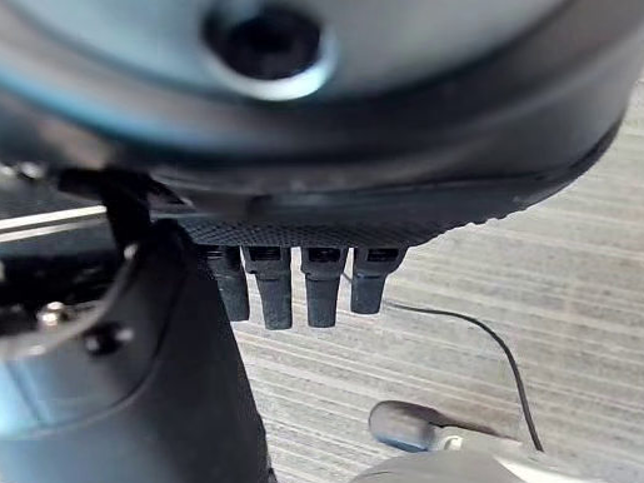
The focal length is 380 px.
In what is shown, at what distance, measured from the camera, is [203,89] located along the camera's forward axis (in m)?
0.051

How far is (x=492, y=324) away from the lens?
1.892ft

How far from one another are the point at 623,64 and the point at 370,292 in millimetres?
113

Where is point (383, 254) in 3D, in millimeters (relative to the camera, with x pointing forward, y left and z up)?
(123, -20, -4)

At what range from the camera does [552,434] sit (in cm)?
53.1

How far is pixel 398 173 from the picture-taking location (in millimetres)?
65

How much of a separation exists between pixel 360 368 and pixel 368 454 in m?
0.134

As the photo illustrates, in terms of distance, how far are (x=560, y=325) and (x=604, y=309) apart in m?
0.065

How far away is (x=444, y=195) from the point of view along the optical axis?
0.071 metres

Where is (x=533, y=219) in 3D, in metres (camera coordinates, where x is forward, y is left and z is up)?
(0.597, -0.328, 0.033)

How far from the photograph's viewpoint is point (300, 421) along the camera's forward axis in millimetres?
603

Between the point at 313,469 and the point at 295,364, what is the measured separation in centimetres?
16.9

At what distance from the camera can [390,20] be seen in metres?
0.049

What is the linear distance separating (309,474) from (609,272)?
0.556 m

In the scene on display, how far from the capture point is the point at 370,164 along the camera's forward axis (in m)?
0.062

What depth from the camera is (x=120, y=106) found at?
0.163 ft

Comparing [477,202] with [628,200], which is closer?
[477,202]

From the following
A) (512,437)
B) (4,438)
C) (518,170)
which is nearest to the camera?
(4,438)

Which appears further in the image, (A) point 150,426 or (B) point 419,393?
(B) point 419,393

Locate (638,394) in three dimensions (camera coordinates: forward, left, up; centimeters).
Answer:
(52.3, -44.8, -21.7)

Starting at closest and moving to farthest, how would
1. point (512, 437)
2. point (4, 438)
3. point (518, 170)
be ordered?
point (4, 438)
point (518, 170)
point (512, 437)

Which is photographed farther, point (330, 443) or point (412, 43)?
point (330, 443)

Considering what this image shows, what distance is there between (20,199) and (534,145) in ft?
0.252
